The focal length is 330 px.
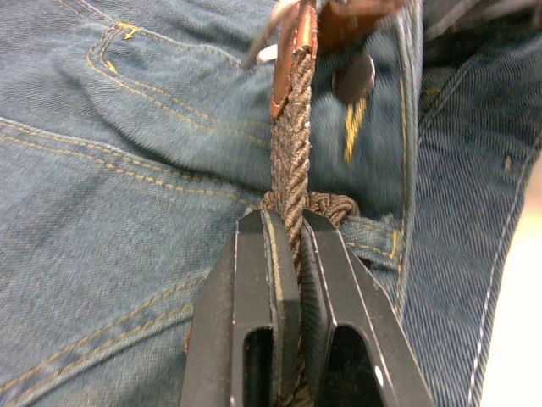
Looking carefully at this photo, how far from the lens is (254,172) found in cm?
13.3

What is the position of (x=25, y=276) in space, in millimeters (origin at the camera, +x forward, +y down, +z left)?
(124, 28, 91)

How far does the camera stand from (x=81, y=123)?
6.39 inches

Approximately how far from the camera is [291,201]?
0.265ft

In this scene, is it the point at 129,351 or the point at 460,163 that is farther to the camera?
the point at 460,163

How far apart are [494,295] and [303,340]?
80 mm

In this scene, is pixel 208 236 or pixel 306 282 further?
pixel 208 236

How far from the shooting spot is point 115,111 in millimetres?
163

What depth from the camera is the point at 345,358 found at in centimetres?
5.9

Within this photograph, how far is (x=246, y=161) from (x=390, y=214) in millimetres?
59

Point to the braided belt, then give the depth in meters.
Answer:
(290,144), 0.087 meters

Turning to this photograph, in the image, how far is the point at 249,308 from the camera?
5.9 cm

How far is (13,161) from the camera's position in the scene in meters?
0.154

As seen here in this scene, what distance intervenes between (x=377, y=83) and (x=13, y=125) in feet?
0.564

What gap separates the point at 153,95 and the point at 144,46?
4.3 centimetres

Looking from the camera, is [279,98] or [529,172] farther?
[529,172]

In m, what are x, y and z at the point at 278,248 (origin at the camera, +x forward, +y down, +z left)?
(0.072, 0.010, -0.002)

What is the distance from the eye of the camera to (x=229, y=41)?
0.610 feet
